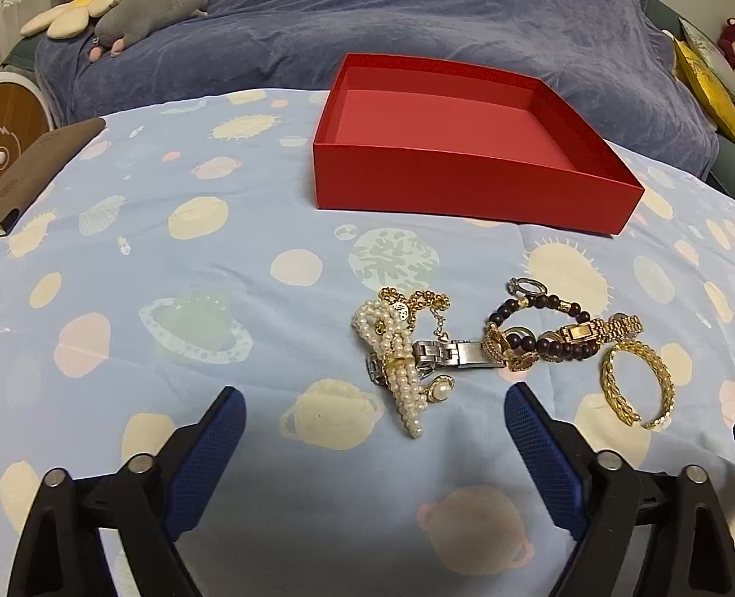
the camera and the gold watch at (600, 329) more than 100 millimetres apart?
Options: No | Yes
Yes
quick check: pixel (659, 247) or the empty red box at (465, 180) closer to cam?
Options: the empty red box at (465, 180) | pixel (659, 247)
the empty red box at (465, 180)
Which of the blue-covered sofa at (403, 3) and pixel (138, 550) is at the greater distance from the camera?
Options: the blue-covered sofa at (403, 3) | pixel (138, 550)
the blue-covered sofa at (403, 3)
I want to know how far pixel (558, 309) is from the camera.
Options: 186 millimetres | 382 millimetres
186 millimetres
